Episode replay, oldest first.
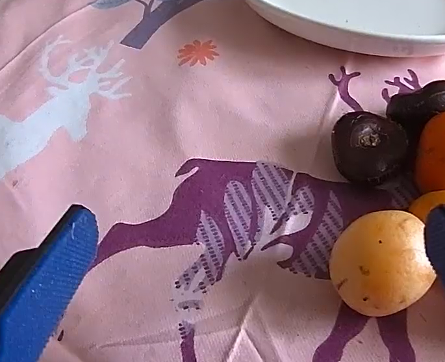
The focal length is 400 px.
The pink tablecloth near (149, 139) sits 23.3 cm from the camera.
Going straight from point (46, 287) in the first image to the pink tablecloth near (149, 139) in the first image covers 15.3 cm.
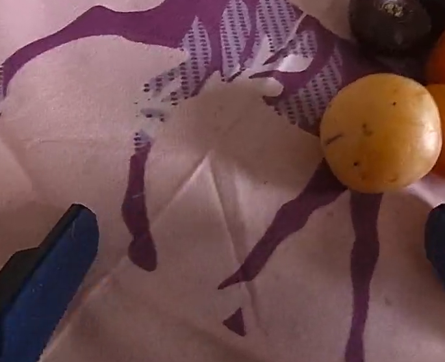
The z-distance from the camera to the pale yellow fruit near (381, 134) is 11.6 cm.
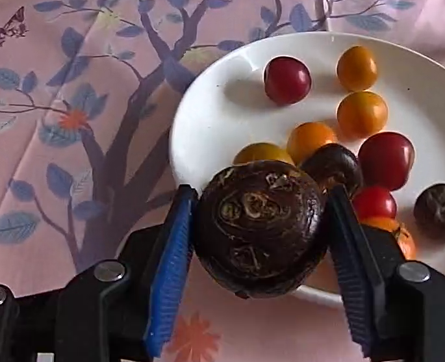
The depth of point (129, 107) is 32.8 cm.
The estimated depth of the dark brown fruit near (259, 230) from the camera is 10.5 cm.
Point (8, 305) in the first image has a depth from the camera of 7.3 cm.
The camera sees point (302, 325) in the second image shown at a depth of 12.4 cm.
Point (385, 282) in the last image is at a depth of 8.0 cm.
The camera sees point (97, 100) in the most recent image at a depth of 33.4 cm.
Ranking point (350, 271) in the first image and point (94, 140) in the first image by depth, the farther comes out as point (94, 140) in the first image.
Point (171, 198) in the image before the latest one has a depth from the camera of 13.2 cm.
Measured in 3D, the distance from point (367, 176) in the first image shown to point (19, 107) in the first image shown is 23.3 cm.
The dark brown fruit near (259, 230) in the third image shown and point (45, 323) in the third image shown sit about 5.9 cm from each other.
